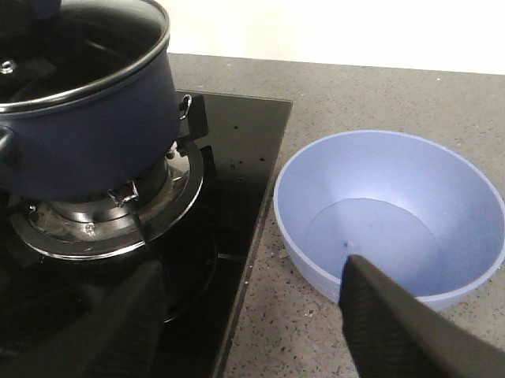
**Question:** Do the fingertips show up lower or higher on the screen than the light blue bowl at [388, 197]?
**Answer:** Lower

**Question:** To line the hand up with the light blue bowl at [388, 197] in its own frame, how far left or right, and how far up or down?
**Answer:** Right: 11.7 centimeters, down: 6.0 centimeters

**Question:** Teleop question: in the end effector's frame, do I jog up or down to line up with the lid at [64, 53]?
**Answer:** Up

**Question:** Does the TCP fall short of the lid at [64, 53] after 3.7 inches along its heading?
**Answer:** Yes

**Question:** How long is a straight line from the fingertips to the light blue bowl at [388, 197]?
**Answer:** 24.6 centimeters

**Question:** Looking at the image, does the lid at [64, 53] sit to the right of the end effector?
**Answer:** No

